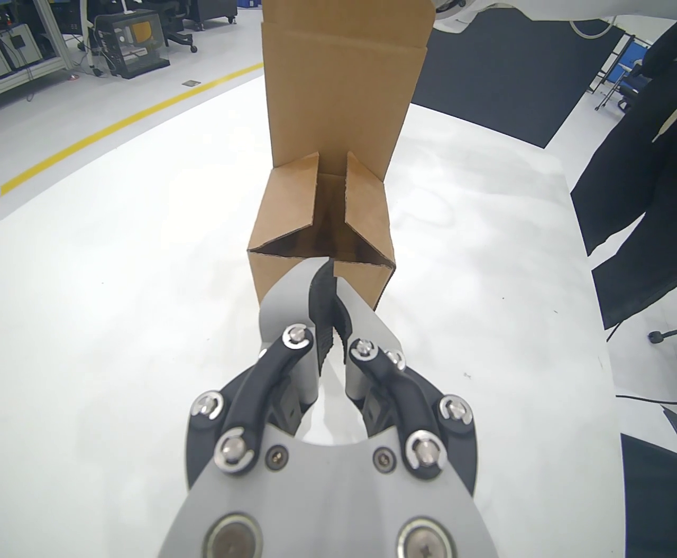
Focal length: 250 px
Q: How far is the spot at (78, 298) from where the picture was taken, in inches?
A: 7.6
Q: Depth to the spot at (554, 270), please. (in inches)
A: 10.4
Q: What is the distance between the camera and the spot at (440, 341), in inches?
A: 8.0
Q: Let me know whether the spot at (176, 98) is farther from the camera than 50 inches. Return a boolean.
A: True
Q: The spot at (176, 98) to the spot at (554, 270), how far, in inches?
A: 96.3
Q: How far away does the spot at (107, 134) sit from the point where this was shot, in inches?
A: 56.3
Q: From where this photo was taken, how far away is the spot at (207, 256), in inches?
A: 9.1
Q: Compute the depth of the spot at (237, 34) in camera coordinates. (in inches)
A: 118.4
